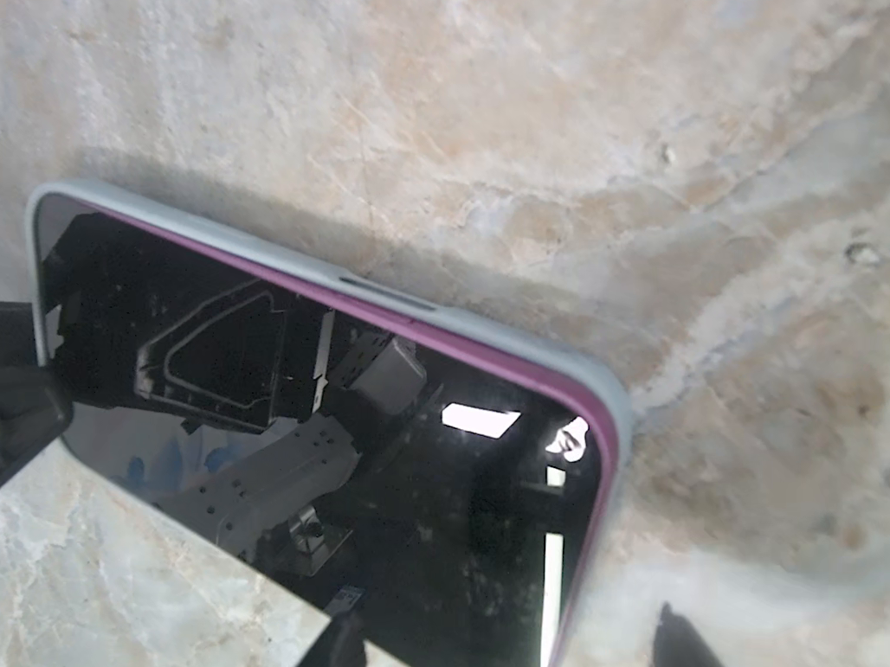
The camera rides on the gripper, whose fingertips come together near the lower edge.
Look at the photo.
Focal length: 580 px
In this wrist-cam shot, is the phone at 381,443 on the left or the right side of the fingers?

left

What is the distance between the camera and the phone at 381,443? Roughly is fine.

around 12 cm

